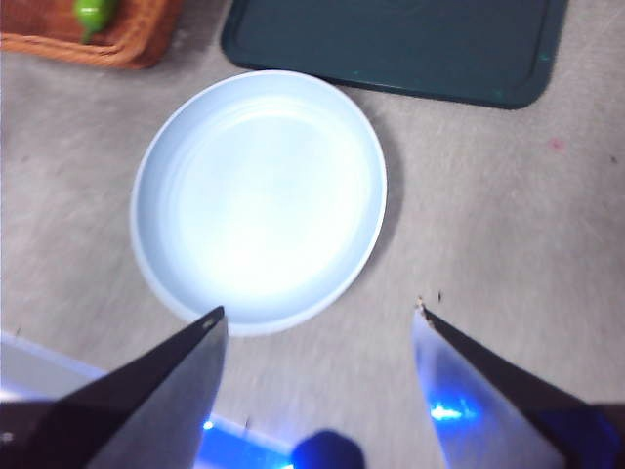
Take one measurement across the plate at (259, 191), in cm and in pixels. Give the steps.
Real size ≈ 19.6 cm
Opposite edges: (141, 165), (376, 237)
Size in the image = √((376 - 141)² + (237 - 165)²) = 246 px
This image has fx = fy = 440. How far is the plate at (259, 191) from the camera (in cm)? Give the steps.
Distance = focal length × real size / size in the image = 440 × 19.6 / 246 = 35.1 cm
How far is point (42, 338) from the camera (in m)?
0.367
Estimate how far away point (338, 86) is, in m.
0.360
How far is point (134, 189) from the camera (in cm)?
34.9
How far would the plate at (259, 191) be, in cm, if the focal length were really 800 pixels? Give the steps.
Distance = focal length × real size / size in the image = 800 × 19.6 / 246 = 63.7 cm
